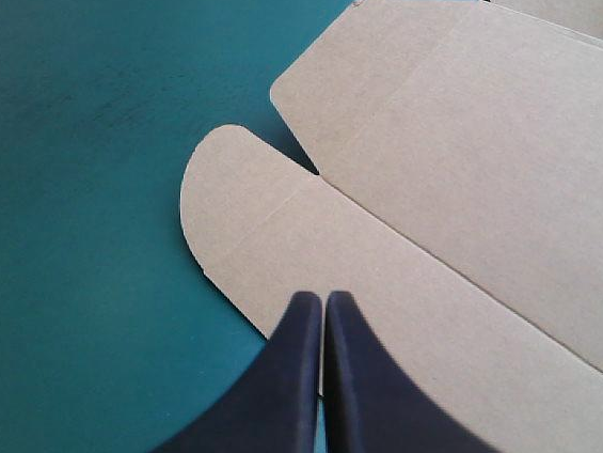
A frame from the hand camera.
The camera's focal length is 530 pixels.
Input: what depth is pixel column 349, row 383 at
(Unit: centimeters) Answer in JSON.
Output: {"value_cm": 8.3}
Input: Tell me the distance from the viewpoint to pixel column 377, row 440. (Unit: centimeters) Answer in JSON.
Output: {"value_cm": 6.7}
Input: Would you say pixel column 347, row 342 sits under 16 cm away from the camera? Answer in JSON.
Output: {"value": true}
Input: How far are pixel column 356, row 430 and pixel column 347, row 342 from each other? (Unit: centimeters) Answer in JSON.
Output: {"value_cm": 2.6}
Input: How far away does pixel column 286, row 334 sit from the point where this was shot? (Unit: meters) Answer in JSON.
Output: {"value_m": 0.098}
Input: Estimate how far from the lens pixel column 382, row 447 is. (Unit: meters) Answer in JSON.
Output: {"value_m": 0.066}
